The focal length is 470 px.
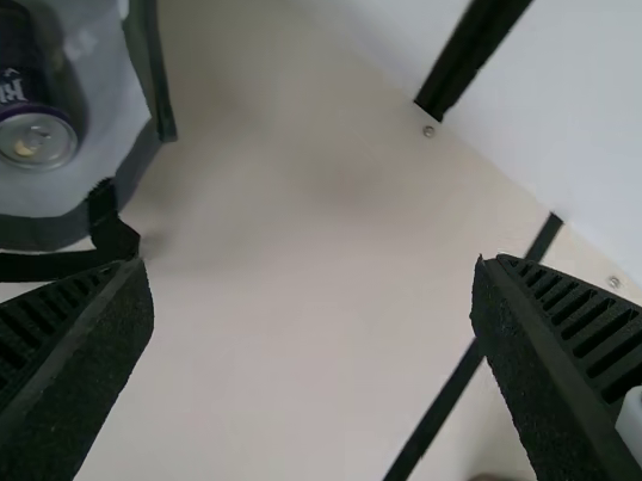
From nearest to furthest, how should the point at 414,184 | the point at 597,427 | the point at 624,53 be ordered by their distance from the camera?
the point at 597,427 → the point at 624,53 → the point at 414,184

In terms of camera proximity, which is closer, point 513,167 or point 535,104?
point 535,104

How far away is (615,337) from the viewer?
0.077 metres

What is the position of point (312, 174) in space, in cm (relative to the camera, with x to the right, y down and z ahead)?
(-0.8, -6.5, 46.8)

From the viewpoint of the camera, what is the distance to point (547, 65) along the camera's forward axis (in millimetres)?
378

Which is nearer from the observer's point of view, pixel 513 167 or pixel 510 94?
pixel 510 94

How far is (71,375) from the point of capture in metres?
0.081

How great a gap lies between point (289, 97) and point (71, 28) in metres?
0.203

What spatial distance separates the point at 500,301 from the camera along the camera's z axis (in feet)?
0.315

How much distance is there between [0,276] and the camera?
39.4 cm

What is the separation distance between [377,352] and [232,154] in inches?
9.22

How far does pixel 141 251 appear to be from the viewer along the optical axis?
1.382ft

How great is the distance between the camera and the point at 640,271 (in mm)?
479

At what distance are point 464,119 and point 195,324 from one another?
33.4 centimetres

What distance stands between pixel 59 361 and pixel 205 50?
472 millimetres

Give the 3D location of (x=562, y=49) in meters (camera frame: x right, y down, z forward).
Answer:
(0.191, -0.151, 0.358)

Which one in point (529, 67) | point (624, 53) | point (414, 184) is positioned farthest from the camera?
point (414, 184)

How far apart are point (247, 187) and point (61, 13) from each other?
22.0 cm

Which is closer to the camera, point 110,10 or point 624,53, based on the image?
point 624,53

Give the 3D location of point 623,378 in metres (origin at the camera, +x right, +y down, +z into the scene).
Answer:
(0.047, 0.021, 0.069)

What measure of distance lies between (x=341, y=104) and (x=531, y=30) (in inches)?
7.87

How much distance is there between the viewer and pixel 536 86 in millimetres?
399

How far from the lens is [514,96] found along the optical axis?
0.421 m
